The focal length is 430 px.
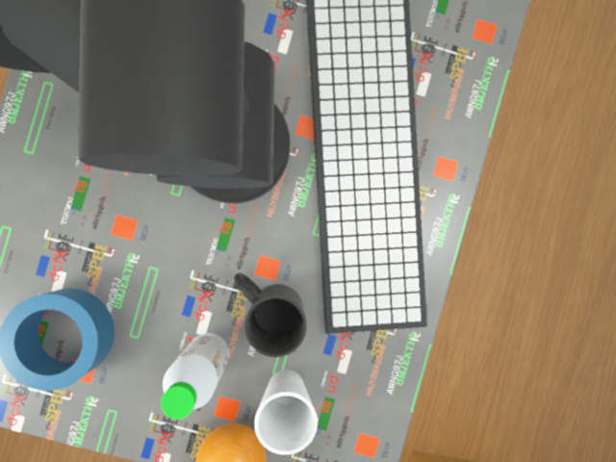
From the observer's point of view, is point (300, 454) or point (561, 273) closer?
point (300, 454)

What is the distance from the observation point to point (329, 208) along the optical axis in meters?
0.535

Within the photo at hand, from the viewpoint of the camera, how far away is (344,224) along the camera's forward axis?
1.757ft

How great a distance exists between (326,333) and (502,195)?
1186 mm

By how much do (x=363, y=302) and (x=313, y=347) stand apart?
3.48 inches

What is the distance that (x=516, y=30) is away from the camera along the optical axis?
0.562m

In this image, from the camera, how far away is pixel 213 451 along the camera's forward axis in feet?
1.582

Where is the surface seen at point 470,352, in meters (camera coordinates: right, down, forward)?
(0.565, 0.424, 1.493)

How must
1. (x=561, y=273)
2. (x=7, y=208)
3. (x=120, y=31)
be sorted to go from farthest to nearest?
1. (x=561, y=273)
2. (x=7, y=208)
3. (x=120, y=31)

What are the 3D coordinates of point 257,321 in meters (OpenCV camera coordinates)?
(-0.064, 0.116, 0.544)

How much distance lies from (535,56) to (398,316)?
1.377 metres

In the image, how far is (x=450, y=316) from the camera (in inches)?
58.61

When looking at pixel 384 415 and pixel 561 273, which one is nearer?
pixel 384 415

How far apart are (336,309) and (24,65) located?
1.399ft

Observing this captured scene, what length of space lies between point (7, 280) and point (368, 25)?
551mm

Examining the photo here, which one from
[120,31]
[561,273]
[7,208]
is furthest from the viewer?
[561,273]

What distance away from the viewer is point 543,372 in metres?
1.506

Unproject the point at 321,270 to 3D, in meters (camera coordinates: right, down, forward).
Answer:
(0.018, 0.051, 0.546)

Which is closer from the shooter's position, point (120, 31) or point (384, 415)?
point (120, 31)

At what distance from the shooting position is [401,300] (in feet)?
1.771

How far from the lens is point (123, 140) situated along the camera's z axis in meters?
0.252

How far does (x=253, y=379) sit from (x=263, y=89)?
0.359 m

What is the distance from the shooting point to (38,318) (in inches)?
20.70
